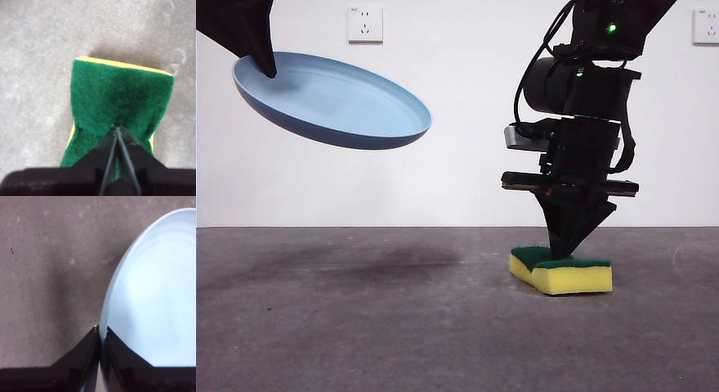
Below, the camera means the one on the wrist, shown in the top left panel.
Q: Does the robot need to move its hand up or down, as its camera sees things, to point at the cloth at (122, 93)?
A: up
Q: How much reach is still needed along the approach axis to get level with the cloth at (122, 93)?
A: 0.3 inches
